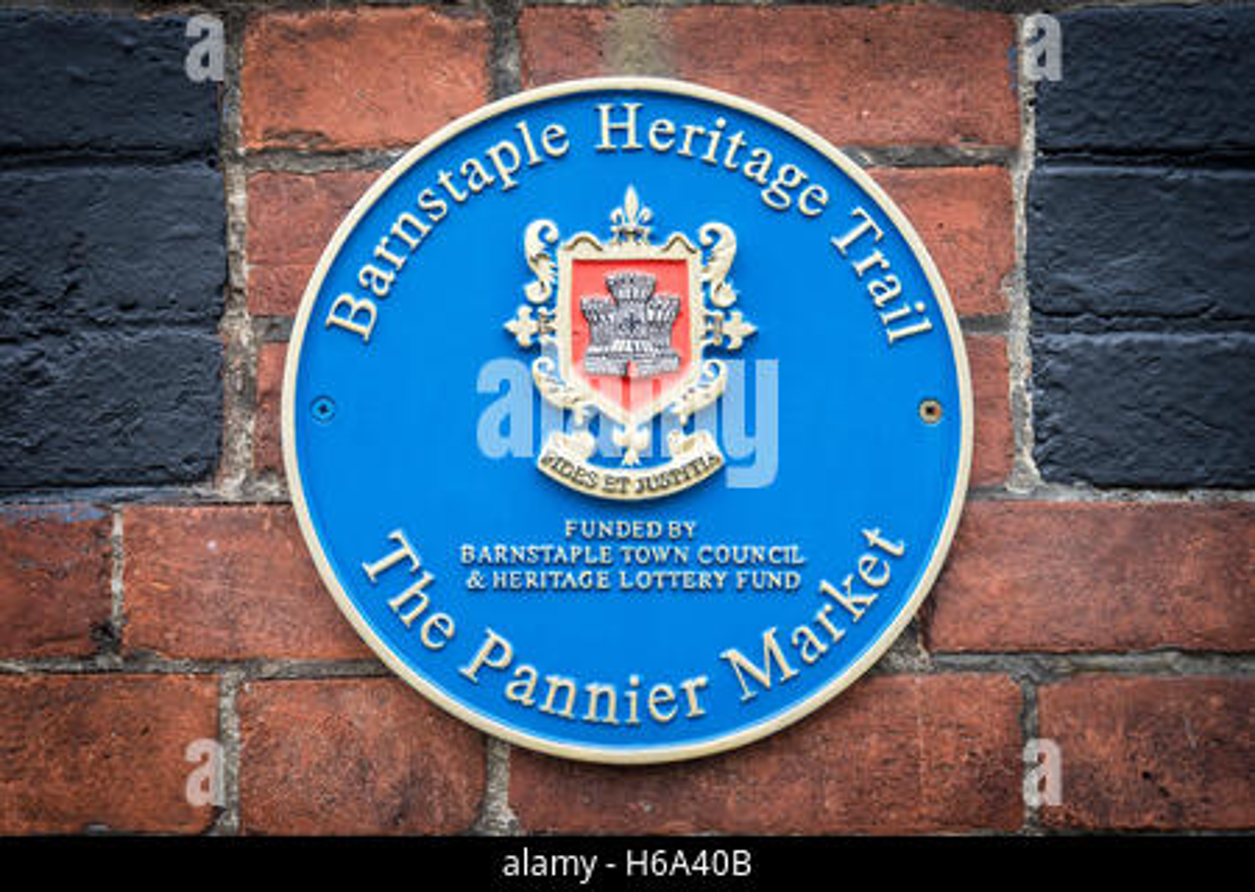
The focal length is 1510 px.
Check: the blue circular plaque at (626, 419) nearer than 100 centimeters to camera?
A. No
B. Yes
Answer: B
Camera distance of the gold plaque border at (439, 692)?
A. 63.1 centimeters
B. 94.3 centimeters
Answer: A
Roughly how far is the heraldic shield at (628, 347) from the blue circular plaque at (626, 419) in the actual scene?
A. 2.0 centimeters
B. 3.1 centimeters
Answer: B
